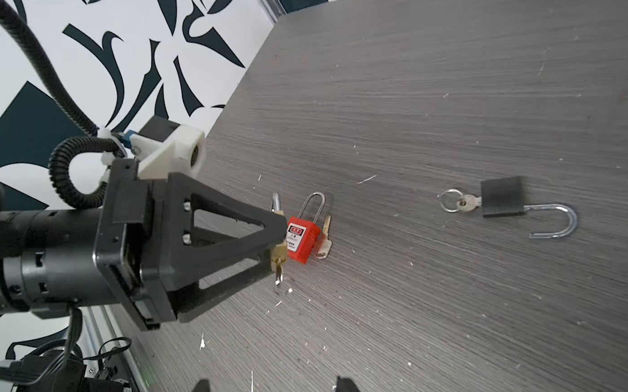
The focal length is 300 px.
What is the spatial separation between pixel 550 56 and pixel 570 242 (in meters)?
0.19

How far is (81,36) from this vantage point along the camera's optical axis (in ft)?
1.73

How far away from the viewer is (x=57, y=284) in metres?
0.14

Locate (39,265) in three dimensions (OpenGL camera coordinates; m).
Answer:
(-0.148, -0.035, -0.143)

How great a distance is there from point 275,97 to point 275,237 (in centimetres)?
44.7

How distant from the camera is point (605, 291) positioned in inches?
9.07

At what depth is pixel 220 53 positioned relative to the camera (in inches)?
28.48

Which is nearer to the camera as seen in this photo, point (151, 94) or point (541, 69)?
point (541, 69)

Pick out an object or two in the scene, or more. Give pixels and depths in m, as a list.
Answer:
- ringed key (464, 203): 0.306 m

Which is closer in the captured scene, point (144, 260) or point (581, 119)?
point (144, 260)

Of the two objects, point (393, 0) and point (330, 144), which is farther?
point (393, 0)

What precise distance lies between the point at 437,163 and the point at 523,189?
0.256ft

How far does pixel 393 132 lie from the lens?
0.40 meters

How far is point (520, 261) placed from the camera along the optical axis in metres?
0.26

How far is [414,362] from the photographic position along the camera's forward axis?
25.9 cm

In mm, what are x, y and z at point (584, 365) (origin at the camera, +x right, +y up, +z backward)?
(174, -104, -215)

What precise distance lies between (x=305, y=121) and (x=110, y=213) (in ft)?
1.28

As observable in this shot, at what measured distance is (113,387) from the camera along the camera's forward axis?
1.207 ft
